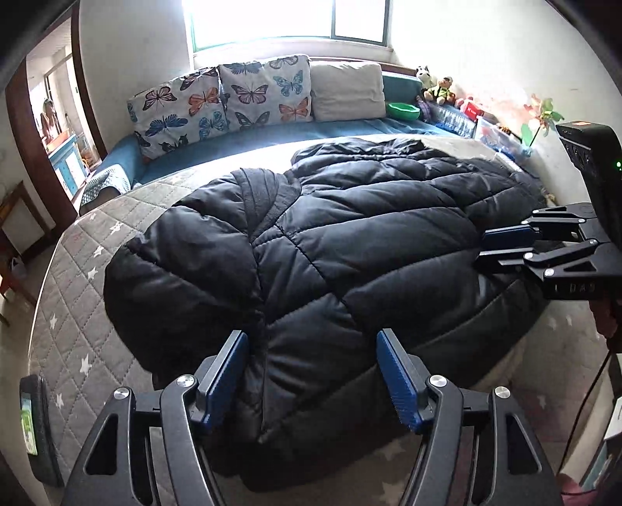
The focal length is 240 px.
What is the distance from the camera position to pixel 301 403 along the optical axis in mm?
108

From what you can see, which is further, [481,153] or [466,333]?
[481,153]

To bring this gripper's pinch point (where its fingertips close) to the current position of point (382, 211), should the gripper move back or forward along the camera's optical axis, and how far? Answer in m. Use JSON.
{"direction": "forward", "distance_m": 0.043}

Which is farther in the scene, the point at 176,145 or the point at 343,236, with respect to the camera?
the point at 176,145

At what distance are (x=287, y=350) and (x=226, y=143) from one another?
1614mm

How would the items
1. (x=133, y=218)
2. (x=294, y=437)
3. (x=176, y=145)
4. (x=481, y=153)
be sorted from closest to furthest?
(x=294, y=437)
(x=133, y=218)
(x=481, y=153)
(x=176, y=145)

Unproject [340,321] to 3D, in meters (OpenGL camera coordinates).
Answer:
(0.016, -0.029, -0.126)

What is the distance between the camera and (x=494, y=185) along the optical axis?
8.25 inches

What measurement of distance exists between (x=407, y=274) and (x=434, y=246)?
0.04 m

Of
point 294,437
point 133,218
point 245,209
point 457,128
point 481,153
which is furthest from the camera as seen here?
point 457,128

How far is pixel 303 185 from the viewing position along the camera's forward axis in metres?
0.20

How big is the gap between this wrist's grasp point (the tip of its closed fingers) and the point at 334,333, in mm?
15

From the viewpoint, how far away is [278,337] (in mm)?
125

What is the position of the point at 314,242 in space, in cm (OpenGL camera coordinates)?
(0.2, 1.6, -14.8)

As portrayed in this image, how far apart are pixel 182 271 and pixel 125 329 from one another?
0.202 ft

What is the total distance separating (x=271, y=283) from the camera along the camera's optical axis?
0.14m

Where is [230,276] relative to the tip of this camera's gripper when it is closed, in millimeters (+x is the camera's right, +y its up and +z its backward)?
(-48, 29, -5)

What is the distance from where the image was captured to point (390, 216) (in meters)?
0.17

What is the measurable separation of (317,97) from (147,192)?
5.764 ft

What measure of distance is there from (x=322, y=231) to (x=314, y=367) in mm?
86

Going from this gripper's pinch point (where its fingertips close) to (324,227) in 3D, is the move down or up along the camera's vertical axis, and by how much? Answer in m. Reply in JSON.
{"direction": "up", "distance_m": 0.061}

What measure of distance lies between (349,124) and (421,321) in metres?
1.92

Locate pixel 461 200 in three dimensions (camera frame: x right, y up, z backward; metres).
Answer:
(0.145, 0.065, -0.192)

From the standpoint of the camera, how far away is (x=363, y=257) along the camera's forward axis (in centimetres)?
14.1

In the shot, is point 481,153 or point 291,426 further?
point 481,153

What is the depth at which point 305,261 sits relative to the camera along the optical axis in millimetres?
140

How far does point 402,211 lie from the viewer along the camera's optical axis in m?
0.17
